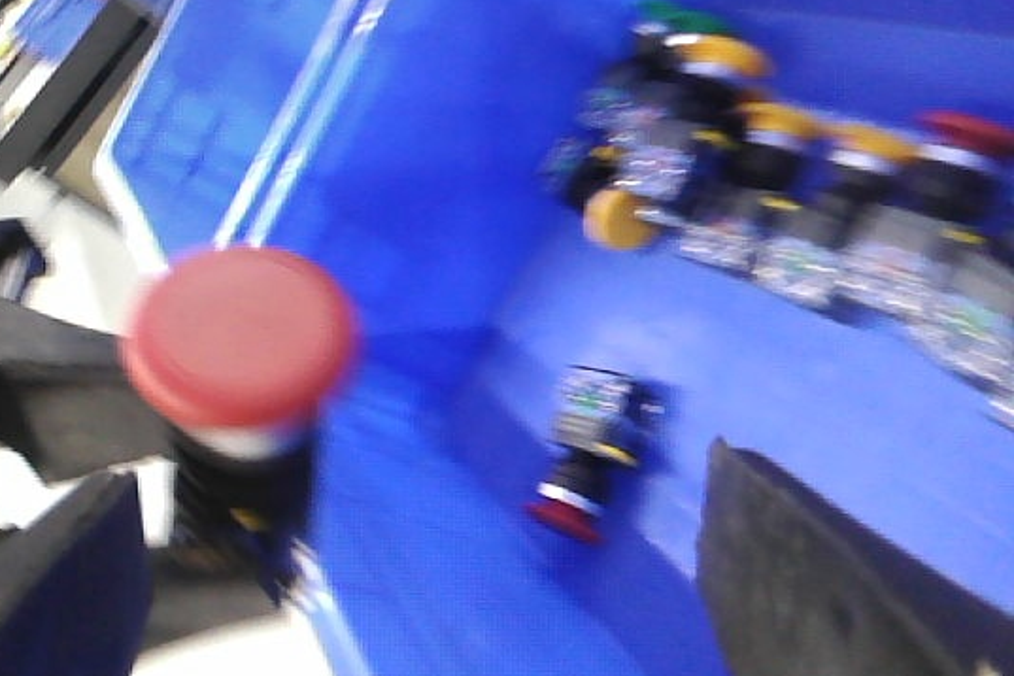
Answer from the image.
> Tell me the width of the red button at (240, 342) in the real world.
1.5 inches
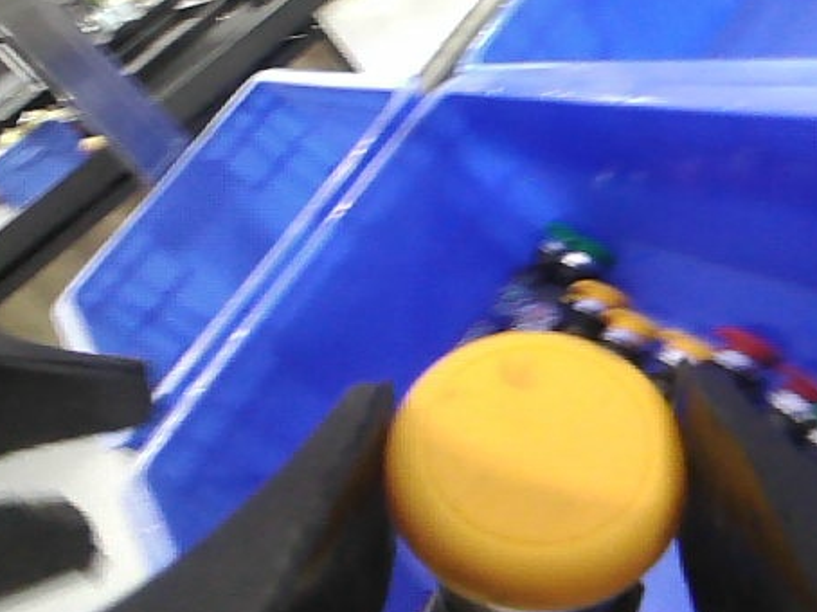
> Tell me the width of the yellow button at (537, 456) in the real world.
1.2 inches
